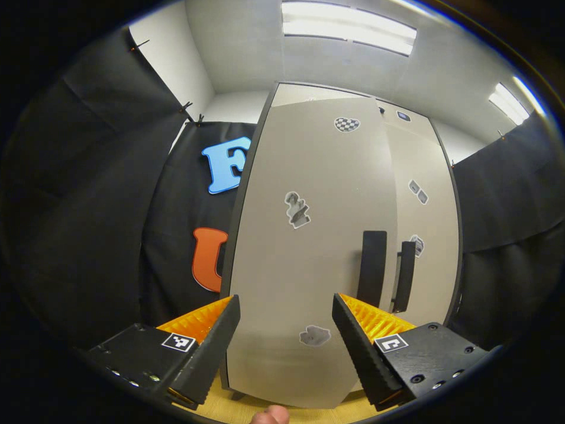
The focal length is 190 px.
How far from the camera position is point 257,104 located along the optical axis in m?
1.525

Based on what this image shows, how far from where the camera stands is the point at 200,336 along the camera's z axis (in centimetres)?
7.2

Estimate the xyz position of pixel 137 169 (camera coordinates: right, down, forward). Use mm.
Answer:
(-603, -203, 594)

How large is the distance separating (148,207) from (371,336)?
88.3cm

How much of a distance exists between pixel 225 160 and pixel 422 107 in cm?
207.1

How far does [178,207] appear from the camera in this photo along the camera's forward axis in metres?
0.756

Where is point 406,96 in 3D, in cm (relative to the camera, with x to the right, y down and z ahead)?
(121.9, -133.5, 124.5)

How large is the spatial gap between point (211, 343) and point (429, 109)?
7.998ft

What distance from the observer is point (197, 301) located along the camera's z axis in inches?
24.97

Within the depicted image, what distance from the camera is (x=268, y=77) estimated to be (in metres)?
1.410

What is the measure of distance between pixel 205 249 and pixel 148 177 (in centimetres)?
44.3

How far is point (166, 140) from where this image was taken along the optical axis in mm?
746

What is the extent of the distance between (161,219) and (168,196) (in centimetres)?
12.5

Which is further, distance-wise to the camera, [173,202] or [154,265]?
[173,202]

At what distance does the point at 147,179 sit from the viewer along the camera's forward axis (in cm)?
65.7

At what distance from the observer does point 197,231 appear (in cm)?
74.3

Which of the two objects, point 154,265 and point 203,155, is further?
point 203,155

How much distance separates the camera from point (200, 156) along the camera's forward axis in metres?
0.871

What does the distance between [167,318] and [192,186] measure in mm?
701

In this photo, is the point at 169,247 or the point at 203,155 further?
the point at 203,155

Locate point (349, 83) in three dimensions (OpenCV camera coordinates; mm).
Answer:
(612, -1397, 1313)
